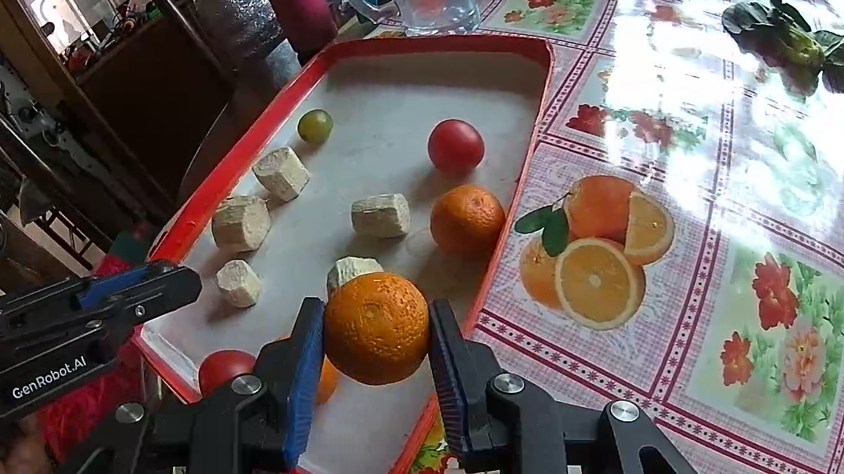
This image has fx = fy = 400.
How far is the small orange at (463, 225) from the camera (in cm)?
19.2
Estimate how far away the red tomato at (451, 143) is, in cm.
23.3
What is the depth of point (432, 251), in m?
0.21
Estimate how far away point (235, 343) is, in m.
0.21
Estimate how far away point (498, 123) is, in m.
0.25
